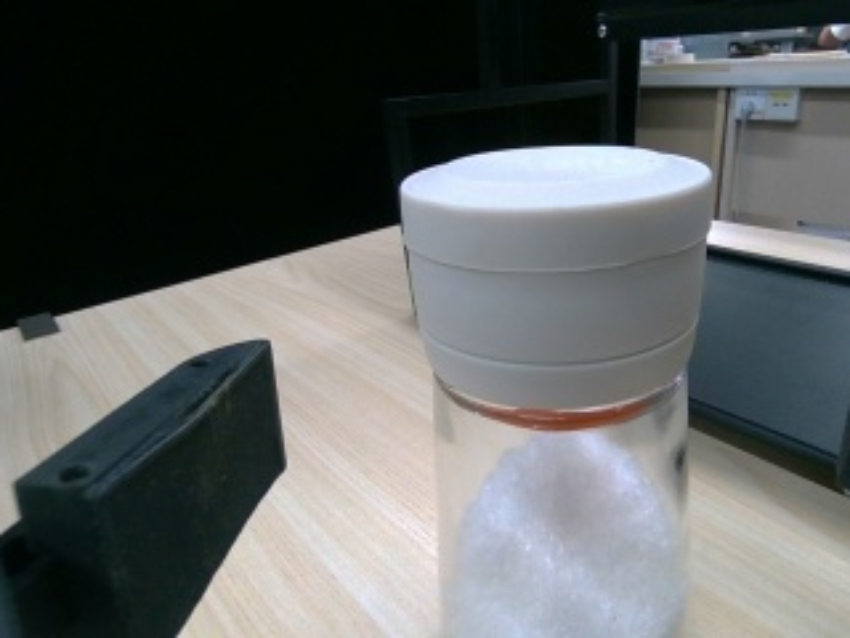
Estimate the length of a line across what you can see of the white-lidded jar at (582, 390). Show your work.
Physical size ≈ 5.0 cm
Endpoints: (436, 390), (683, 390)
Size in pixels = 683 − 436 = 247 px
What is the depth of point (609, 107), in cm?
48.2
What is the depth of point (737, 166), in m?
1.694
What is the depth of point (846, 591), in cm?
19.8
